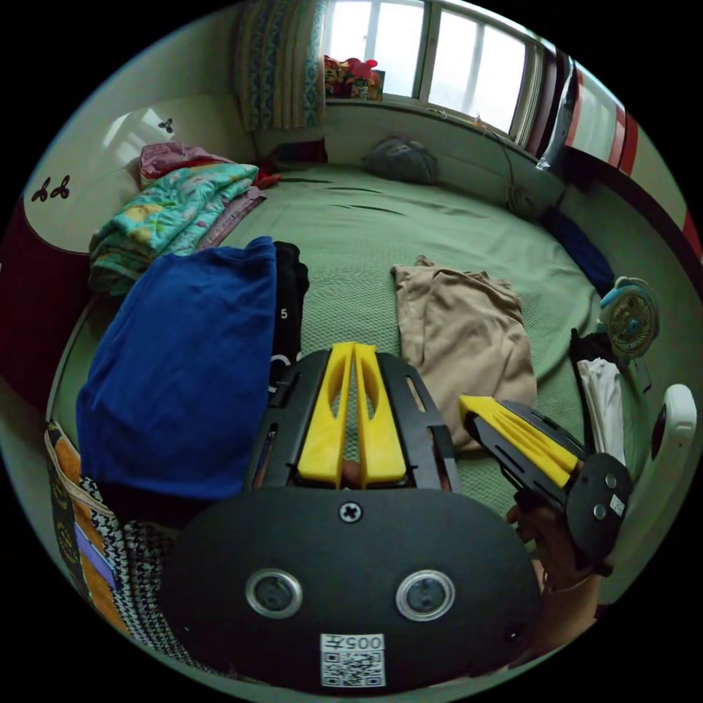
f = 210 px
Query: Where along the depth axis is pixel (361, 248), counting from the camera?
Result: 42.2 centimeters
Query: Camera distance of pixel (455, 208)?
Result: 67.7 centimeters
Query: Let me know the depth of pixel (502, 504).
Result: 19.9 centimeters
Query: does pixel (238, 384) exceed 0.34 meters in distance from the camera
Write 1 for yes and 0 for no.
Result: 0
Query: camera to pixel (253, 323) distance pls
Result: 19.3 centimeters
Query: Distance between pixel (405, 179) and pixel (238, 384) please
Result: 118.3 centimeters
